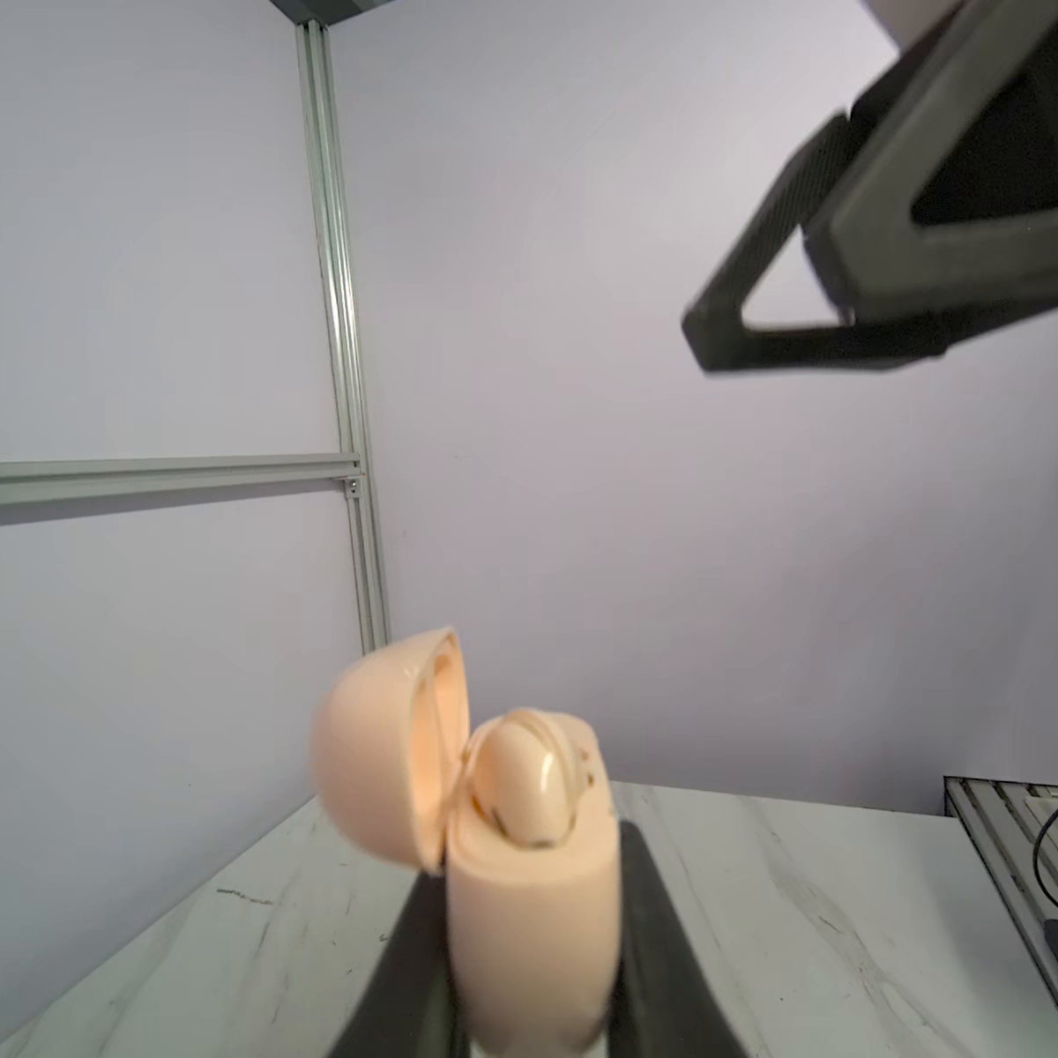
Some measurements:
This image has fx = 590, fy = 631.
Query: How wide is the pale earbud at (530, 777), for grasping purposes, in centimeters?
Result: I'd estimate 1.3 centimeters.
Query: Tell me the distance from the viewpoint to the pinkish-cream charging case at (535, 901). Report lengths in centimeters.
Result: Approximately 6.4 centimeters.
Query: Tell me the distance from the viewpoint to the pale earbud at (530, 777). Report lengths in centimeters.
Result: Depth: 6.9 centimeters.
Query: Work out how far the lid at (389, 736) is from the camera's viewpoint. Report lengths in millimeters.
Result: Its depth is about 71 millimeters.
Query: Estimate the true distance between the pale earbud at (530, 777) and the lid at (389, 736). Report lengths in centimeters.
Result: Somewhere around 1.7 centimeters.
